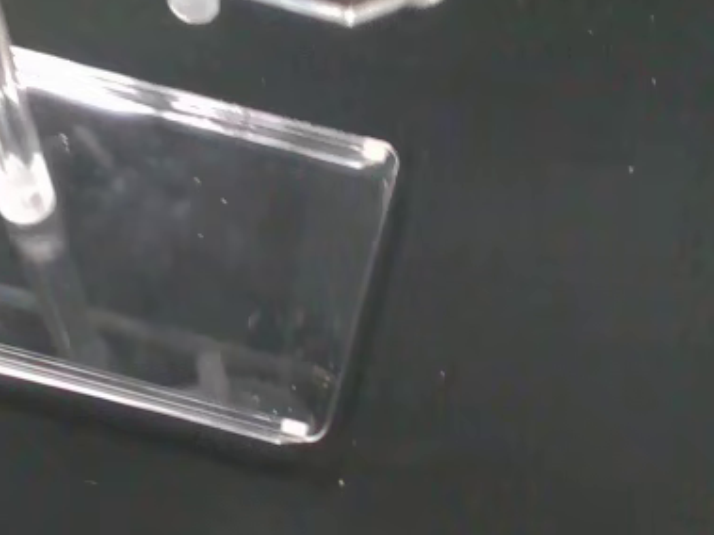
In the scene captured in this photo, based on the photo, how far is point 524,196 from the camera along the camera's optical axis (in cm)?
34.8

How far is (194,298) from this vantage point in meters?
0.320

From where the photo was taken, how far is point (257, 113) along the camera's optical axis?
35.0 cm

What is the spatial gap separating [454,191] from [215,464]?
0.110 metres

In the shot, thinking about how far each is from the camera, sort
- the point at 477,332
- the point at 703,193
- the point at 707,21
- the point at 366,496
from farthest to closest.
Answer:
the point at 707,21 > the point at 703,193 > the point at 477,332 > the point at 366,496

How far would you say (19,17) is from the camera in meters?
0.361

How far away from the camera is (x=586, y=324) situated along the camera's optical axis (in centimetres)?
33.1

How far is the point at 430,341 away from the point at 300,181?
6.2 centimetres

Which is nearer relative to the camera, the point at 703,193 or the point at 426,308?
the point at 426,308

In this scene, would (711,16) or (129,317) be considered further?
(711,16)

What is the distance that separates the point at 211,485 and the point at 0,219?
0.099 m

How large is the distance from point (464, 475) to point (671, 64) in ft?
0.508

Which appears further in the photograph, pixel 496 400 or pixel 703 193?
pixel 703 193

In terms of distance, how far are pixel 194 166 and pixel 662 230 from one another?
140 mm

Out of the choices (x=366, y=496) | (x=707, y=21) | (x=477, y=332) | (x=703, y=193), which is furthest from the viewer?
(x=707, y=21)

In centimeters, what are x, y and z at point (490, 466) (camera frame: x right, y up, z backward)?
(3.6, -5.4, -30.9)

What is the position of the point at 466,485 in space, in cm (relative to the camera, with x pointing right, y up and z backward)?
(2.9, -5.8, -30.6)

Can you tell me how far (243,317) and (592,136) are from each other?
124mm

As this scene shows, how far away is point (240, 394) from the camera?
30.9 centimetres

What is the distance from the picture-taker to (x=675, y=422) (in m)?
0.320

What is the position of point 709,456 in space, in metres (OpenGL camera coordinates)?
(0.096, -0.052, -0.316)

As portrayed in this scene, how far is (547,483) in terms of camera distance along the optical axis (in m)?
0.308

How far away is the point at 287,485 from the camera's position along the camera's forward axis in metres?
0.301
